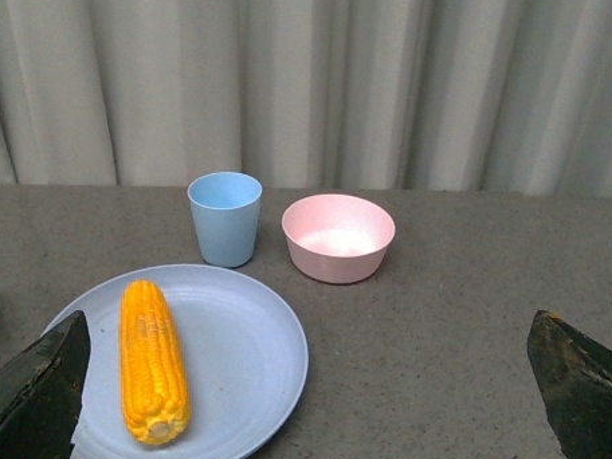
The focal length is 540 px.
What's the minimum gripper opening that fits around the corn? 1.9 inches
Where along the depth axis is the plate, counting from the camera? 17.9 inches
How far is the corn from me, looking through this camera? 15.6 inches
